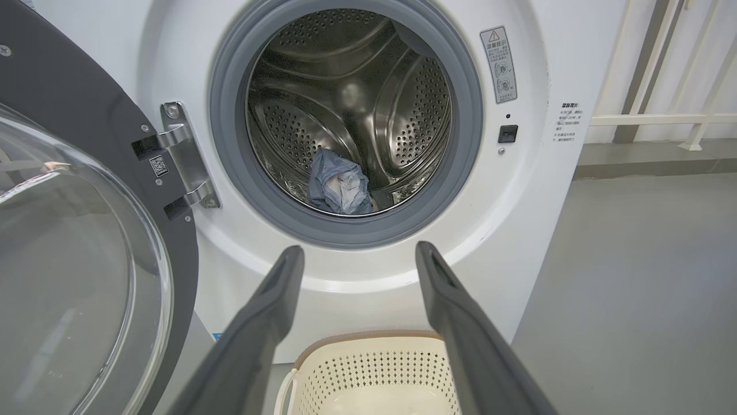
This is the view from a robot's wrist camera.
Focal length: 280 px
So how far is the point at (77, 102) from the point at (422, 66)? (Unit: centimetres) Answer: About 49.1cm, straight-line.
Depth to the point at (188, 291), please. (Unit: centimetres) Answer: 32.4cm.
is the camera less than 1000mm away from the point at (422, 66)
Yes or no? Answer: Yes.
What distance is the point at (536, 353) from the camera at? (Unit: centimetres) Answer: Roughly 53.6cm from the viewpoint.
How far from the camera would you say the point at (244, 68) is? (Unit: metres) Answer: It's about 0.281m away.
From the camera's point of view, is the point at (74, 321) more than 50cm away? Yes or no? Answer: No.
